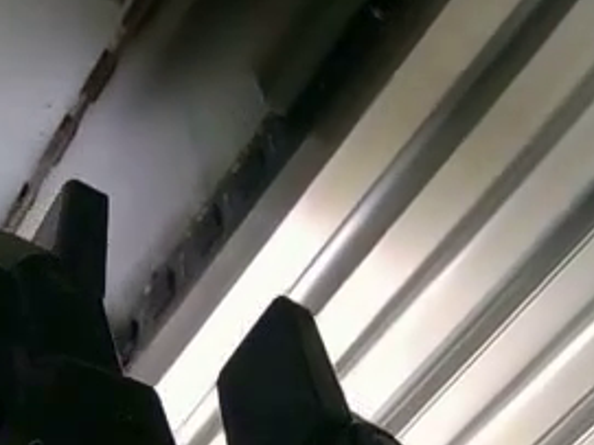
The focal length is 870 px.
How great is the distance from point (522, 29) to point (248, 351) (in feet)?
0.301

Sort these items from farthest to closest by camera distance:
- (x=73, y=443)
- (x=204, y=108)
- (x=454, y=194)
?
(x=454, y=194) → (x=204, y=108) → (x=73, y=443)

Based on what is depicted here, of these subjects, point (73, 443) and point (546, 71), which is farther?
point (546, 71)

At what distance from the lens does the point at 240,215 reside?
186mm

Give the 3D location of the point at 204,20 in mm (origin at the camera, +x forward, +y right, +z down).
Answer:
(175, -19, -40)

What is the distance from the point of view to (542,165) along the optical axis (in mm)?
205

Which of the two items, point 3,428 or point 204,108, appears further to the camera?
point 204,108

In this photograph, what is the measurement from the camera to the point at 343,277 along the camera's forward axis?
0.690 feet

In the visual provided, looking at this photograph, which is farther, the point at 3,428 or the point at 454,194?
the point at 454,194

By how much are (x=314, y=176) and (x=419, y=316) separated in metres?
0.048

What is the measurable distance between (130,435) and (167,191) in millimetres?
106

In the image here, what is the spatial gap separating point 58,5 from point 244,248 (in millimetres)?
65

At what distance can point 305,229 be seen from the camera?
20.3 centimetres

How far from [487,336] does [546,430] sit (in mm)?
34

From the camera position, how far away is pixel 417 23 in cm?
18.9

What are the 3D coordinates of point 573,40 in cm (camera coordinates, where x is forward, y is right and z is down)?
(19.5, 5.6, -3.7)

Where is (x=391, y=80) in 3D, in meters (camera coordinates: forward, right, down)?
(0.193, 0.019, -0.030)

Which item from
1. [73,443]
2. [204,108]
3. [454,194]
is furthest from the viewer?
[454,194]

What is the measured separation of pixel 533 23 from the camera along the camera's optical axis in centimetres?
19.3

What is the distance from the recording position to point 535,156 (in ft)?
0.670

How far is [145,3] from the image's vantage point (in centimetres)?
16.9

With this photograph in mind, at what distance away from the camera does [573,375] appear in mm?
228

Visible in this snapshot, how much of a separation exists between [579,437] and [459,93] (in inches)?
3.92
